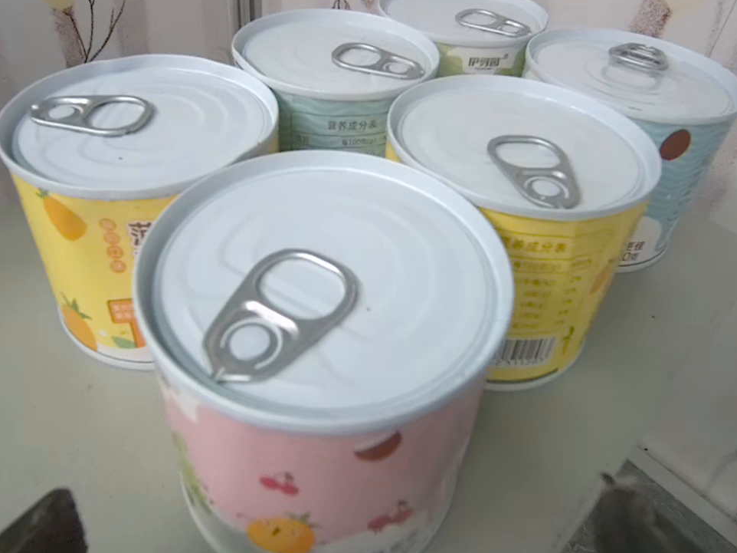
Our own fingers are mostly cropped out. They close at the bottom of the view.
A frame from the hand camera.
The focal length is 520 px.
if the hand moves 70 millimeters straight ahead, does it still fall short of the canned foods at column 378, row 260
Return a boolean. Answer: False
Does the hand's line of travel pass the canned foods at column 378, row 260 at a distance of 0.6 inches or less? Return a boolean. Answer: False
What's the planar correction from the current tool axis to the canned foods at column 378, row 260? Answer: Right by 10 millimeters / up by 32 millimeters
